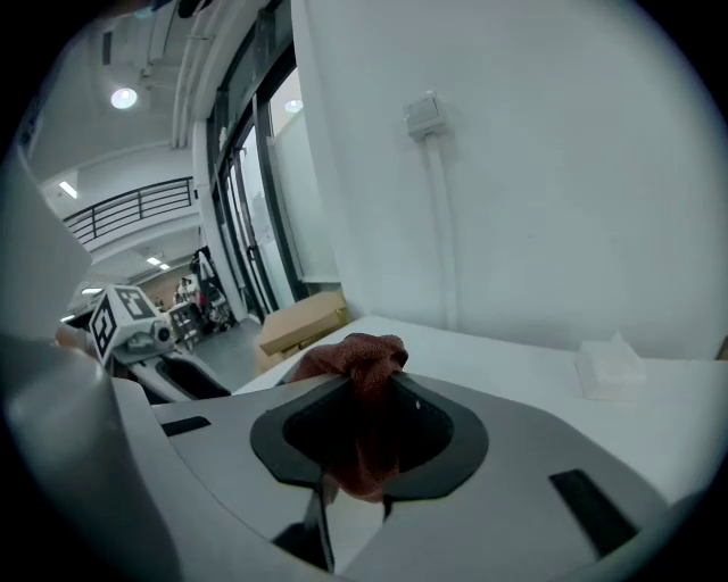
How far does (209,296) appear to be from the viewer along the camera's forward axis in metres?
2.39

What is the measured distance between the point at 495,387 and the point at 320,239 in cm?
117.2

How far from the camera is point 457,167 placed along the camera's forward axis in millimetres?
296

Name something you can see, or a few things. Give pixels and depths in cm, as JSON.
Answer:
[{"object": "dark red cloth", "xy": [358, 364], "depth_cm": 10.1}]

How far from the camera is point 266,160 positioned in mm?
1101

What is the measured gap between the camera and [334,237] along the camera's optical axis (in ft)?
1.77

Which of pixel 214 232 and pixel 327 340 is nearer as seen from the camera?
pixel 327 340

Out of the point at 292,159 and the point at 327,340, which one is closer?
the point at 327,340

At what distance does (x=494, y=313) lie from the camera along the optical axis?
35.0cm

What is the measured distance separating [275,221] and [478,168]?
4.592 feet

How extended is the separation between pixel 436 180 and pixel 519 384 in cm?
43.5

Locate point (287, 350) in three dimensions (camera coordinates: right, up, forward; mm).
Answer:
(-253, -191, 480)

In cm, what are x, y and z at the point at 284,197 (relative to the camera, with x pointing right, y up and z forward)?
(-68.7, 73.9, 121.1)

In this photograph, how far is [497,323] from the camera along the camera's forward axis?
0.35 meters

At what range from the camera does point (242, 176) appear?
4.963ft

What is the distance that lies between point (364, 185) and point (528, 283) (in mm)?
468

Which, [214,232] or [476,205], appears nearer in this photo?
[476,205]

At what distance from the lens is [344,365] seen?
0.334ft
